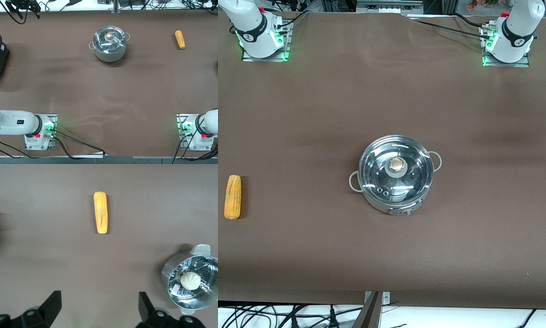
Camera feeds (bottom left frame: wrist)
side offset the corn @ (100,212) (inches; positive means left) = 0.7
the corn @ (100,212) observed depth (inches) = 19.1
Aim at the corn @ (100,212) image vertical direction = up
